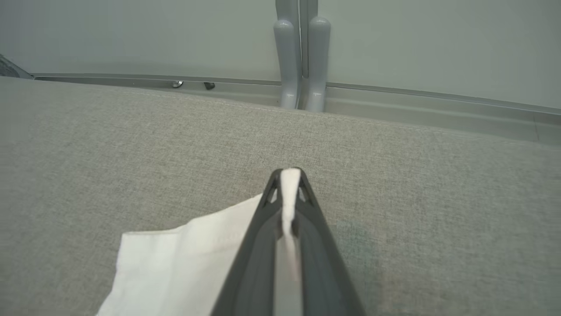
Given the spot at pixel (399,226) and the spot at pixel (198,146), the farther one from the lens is the spot at pixel (198,146).
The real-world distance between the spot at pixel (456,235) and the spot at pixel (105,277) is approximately 202 mm.
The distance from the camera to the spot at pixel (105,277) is 121 mm.
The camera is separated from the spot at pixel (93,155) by 164 mm.
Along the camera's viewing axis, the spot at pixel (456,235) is 117 mm out.
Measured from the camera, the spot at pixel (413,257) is 114 mm away.
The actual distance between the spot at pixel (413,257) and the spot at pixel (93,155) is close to 230 mm.
